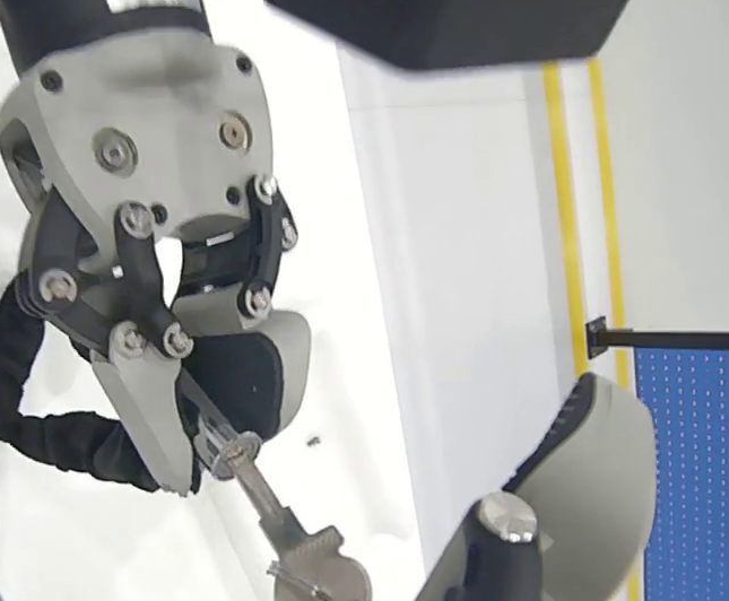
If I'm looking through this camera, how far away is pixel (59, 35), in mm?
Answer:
127 mm
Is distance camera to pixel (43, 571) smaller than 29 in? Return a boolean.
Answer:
True
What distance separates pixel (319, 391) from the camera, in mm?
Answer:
498 mm
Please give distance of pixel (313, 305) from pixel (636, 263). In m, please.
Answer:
2.030 m
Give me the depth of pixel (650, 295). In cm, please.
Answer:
221.3 cm
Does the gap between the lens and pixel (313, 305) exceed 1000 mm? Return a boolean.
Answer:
False
